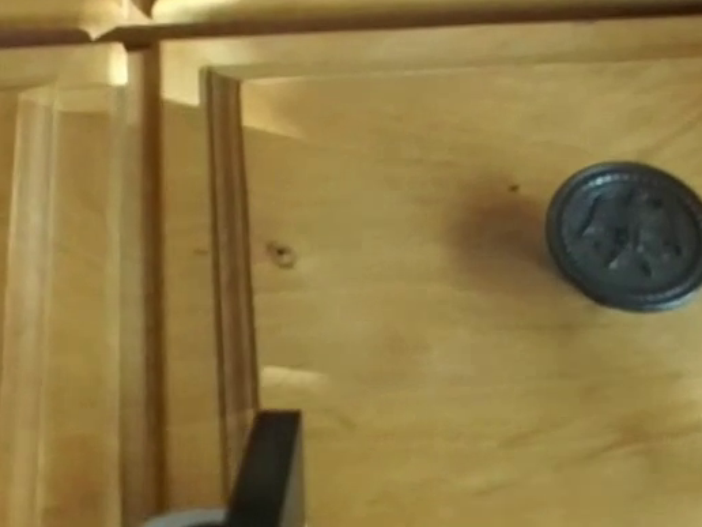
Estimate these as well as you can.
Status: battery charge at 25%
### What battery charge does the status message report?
25%

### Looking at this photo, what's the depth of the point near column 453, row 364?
Approximately 18.5 cm.

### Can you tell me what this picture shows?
It shows a close-up of light wooden furniture fronts with a dark round knob, and part of a black object at the bottom edge.

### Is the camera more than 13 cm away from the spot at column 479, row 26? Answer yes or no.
Yes.

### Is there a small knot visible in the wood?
Yes, there is a small dark knot in the wood panel.

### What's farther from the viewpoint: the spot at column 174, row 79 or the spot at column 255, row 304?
The spot at column 174, row 79.

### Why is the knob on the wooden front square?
It isn't square; it's round.

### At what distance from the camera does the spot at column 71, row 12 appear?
Approximately 23.4 cm.

